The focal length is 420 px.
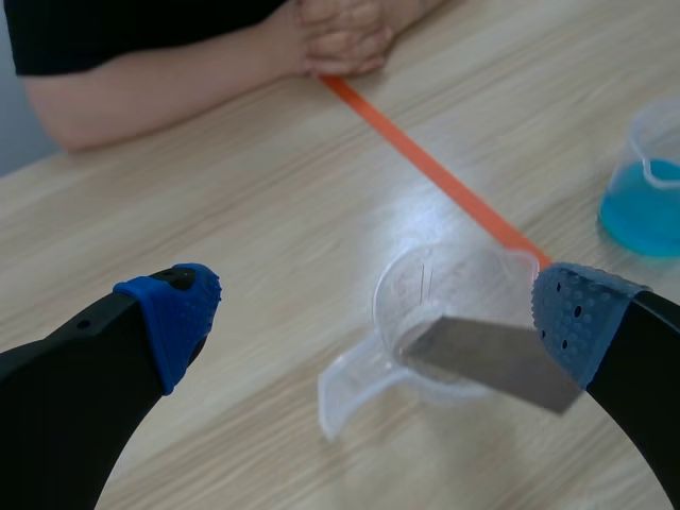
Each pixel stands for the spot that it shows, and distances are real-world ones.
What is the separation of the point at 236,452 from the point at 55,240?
0.950 ft

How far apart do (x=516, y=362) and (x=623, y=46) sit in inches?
17.98

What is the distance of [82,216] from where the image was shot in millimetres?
425

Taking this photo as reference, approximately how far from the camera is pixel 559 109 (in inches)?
16.78

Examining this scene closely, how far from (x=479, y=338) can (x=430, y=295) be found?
0.082 m

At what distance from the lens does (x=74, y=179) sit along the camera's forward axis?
456 mm

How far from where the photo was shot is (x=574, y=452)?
26.1 centimetres

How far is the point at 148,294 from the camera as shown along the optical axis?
86 mm

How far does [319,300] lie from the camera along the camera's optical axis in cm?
34.1

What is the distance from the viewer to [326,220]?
0.384 metres

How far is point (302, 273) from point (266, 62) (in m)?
0.259

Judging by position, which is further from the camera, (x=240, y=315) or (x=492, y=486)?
(x=240, y=315)

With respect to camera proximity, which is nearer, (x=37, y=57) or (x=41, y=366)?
(x=41, y=366)

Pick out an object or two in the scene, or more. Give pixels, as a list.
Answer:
- cup (468, 285)

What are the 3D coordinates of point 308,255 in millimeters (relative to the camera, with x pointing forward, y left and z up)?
(366, 30, 7)

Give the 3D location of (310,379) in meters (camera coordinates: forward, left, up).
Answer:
(0.307, 0.024, -0.086)

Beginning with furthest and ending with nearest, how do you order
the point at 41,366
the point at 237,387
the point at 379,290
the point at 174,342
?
the point at 237,387
the point at 379,290
the point at 174,342
the point at 41,366

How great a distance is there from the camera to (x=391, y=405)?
0.290 metres
